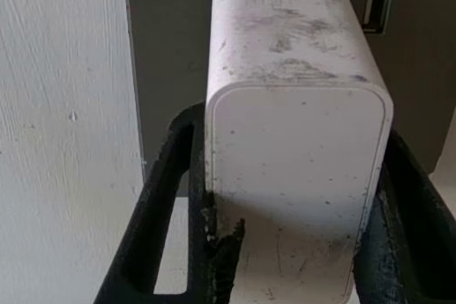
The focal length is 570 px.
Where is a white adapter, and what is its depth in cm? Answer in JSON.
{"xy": [298, 100], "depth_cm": 9.0}
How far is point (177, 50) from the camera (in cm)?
14.2
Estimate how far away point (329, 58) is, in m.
0.095
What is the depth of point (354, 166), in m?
0.097
